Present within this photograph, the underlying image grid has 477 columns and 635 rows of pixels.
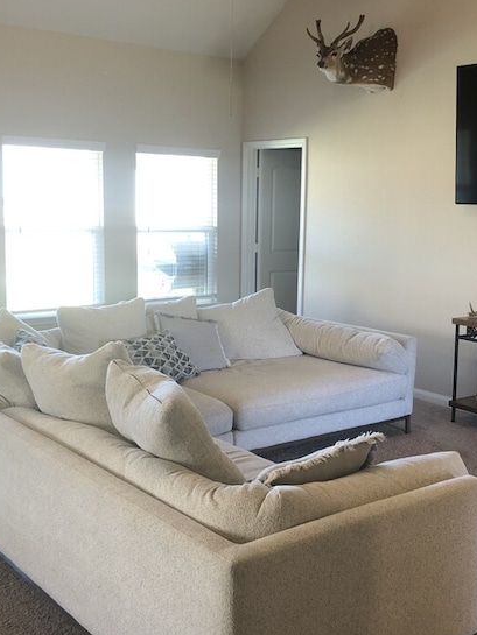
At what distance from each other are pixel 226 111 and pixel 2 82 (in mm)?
2185

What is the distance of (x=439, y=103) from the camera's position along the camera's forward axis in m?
5.67

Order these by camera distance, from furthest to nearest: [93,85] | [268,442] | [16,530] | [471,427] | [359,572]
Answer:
1. [93,85]
2. [471,427]
3. [268,442]
4. [16,530]
5. [359,572]

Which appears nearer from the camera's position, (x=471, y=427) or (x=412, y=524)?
(x=412, y=524)

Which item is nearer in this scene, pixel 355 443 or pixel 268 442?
pixel 355 443

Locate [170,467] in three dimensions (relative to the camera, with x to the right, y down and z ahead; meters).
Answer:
(-0.20, 0.45, 2.37)

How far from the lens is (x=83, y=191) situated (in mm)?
6680

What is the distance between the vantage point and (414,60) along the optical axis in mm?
5825

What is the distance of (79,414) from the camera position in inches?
113

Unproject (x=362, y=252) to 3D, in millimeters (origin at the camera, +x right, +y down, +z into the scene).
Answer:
(1008, -532, 6425)

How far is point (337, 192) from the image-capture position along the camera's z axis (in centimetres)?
661

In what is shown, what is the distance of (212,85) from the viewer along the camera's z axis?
7.36 metres

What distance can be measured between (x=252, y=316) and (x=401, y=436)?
1.26 metres

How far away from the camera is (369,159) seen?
6.28 m

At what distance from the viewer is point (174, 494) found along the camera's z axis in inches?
88.5

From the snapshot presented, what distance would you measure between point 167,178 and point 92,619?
5.21 m

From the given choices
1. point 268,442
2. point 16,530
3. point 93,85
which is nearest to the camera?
point 16,530

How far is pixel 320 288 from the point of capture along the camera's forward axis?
6.89 meters

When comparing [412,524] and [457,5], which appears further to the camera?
[457,5]

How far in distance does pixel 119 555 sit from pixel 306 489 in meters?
0.57

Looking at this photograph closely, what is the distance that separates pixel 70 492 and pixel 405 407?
304 centimetres

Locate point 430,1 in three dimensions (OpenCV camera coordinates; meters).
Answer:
(1.38, -2.27, 5.66)

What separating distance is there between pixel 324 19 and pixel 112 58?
181 cm
